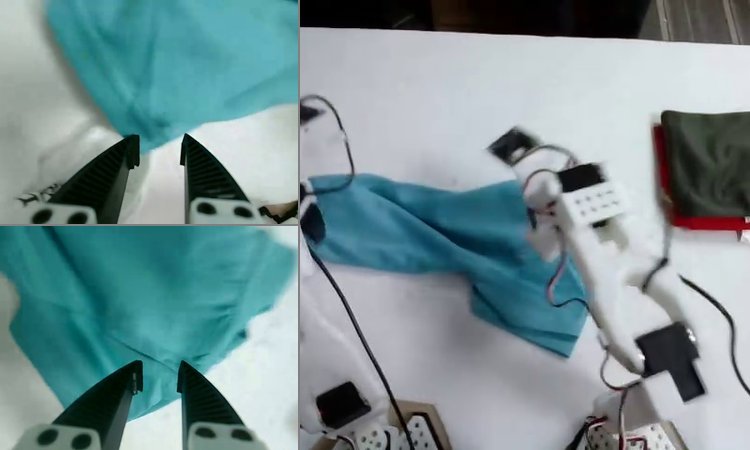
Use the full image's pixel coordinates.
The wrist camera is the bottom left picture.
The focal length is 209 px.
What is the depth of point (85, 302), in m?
0.15
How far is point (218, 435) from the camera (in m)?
0.07
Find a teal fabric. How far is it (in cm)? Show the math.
Location: (140, 296)
Opposite edges: (11, 322), (247, 322)
Apparent size = 247 - 11 = 236 px
True size ≈ 17.6 cm
Distance from the camera = focal length × true size / apparent size = 209 × 17.6 / 236 = 15.6 cm
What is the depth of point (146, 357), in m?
0.17
